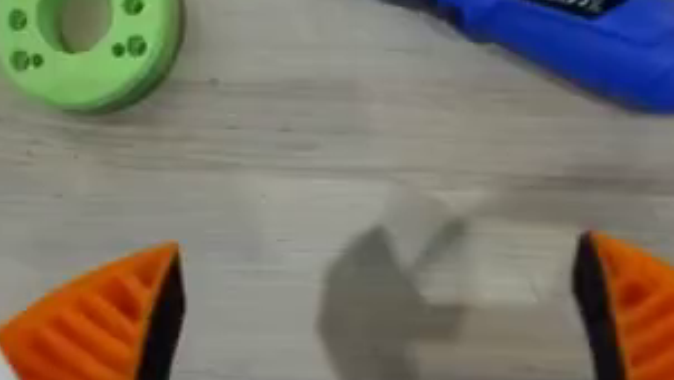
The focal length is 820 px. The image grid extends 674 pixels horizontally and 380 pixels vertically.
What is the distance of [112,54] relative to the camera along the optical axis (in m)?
0.38

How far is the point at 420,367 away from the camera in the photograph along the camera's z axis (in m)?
0.36

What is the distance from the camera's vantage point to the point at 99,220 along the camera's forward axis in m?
0.40

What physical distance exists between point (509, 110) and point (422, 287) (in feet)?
0.29

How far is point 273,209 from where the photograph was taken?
1.245 ft

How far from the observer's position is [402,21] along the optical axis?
1.226 ft

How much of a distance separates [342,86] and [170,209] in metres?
0.10

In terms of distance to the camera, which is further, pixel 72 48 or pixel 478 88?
pixel 72 48

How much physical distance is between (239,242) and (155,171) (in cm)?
5.4

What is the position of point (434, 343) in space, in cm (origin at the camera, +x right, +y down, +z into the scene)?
(4.4, 6.9, 36.3)

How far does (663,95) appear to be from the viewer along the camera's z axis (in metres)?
0.32

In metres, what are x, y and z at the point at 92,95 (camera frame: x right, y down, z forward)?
(-0.111, -0.043, 0.377)

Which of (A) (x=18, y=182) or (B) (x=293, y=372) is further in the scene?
(A) (x=18, y=182)

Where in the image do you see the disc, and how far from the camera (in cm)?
(83,12), 39.9 cm

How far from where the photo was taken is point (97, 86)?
0.38 metres

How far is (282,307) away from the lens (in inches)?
14.82

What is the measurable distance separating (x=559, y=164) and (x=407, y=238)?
7.4 cm
